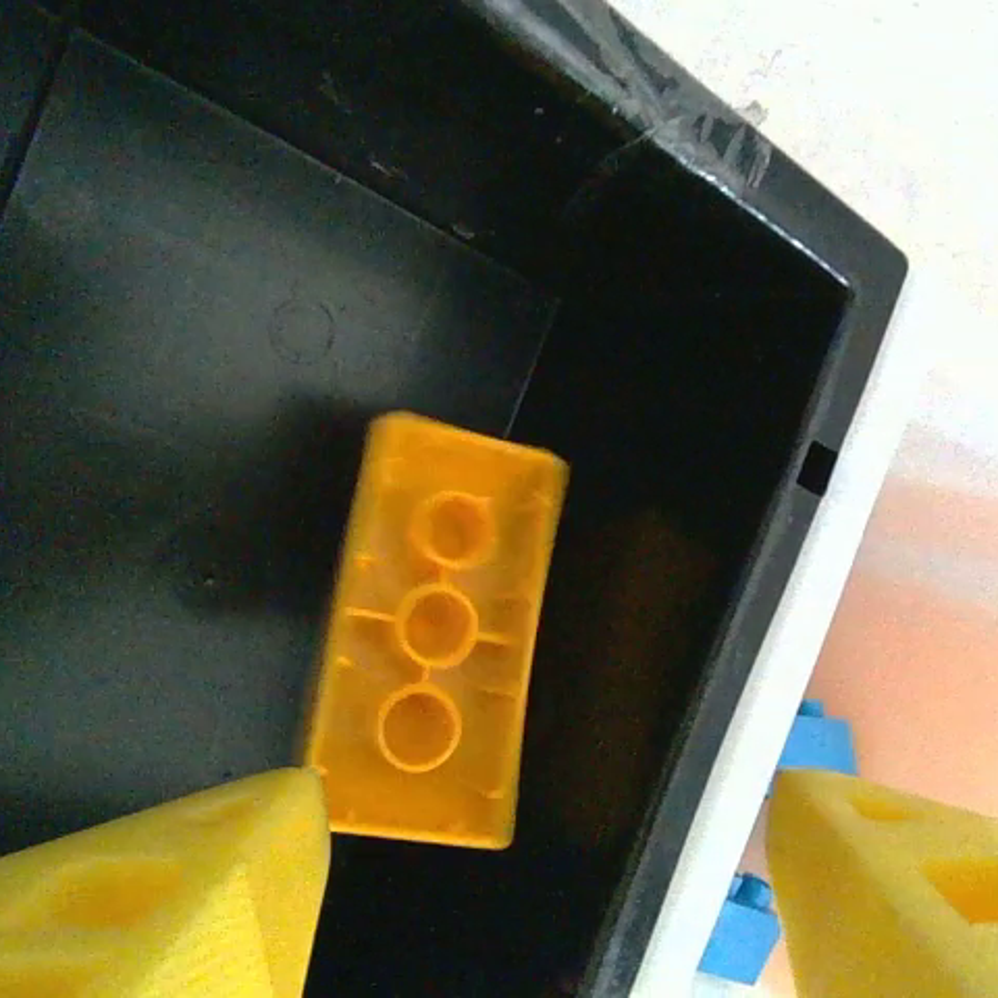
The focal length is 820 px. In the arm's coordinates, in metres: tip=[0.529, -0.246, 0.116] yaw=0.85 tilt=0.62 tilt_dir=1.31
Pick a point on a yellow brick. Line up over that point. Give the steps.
Yellow brick: at (433, 628)
Going straight down, the gripper lands at: (413, 696)
Offset right in the image ≈ 0.005 m
Offset up in the image ≈ 0.010 m
Image right, in the arm's axes = (cos(yaw), sin(yaw)) = (cos(0.85), sin(0.85)) = (0.660, 0.751)
Image up, in the arm's axes = (-sin(yaw), cos(yaw)) = (-0.751, 0.660)
Move = offset right · image right + offset up · image up = 0.005 · (0.660, 0.751) + 0.010 · (-0.751, 0.660) = (-0.004, 0.010) m
New position = tip + move = (0.529, -0.246) + (-0.004, 0.010) = (0.525, -0.236) m
Distance to move = √((-0.004)² + 0.010²) = 0.011 m
Already lined up (within 0.02 m)? 0.011 < 0.02, so yes
